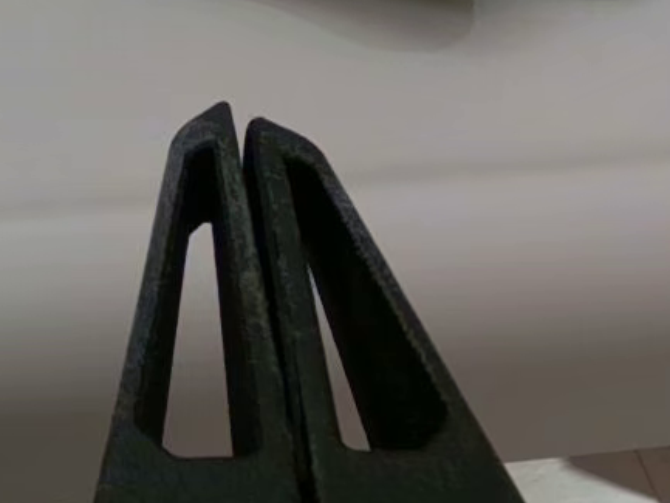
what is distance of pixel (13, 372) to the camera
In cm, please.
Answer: 19.7 cm.
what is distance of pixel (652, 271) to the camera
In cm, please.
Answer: 22.7 cm.
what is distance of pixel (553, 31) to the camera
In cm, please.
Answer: 27.6 cm.
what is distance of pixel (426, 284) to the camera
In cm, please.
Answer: 21.4 cm.
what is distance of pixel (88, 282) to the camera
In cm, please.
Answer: 20.0 cm.
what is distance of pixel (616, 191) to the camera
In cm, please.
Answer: 23.2 cm.
